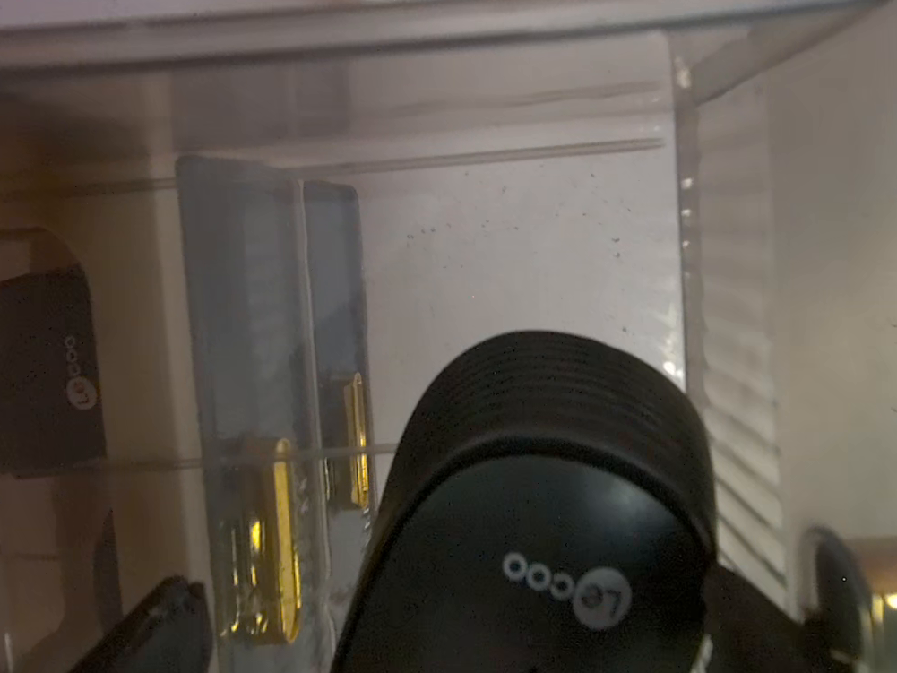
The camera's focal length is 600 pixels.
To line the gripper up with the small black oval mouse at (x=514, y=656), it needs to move 0.4in to the right.
